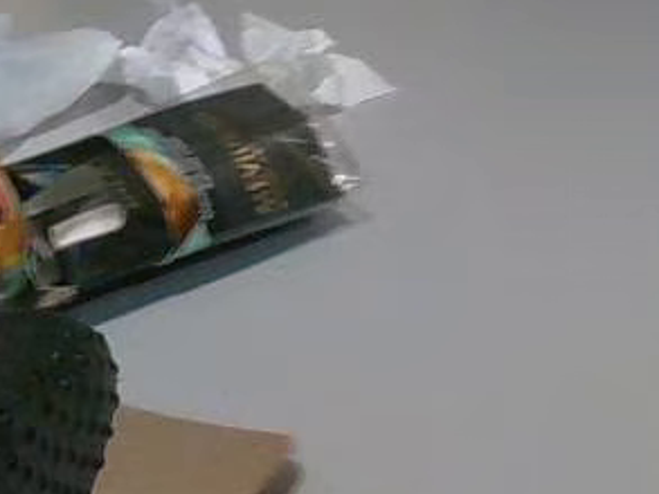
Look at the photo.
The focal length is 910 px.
<question>The spot at pixel (369,185) and the spot at pixel (552,349): which is further from the camera?</question>
<answer>The spot at pixel (369,185).</answer>
<question>Which one's further back, the dark green snack packet @ (124,205) or the spot at pixel (244,108)?</question>
<answer>The spot at pixel (244,108).</answer>
<question>The spot at pixel (50,131) closer than 16 cm to the lens? Write 1 for yes and 0 for no.</question>
<answer>0</answer>
<question>What's the depth of the spot at pixel (273,344) in this frame?</question>
<answer>20.3 cm.</answer>
<question>Distance of the spot at pixel (369,185) relative to the dark green snack packet @ (124,205)?</question>
<answer>8.2 cm.</answer>
<question>What is the depth value of the spot at pixel (129,313)?</question>
<answer>21.9 cm.</answer>
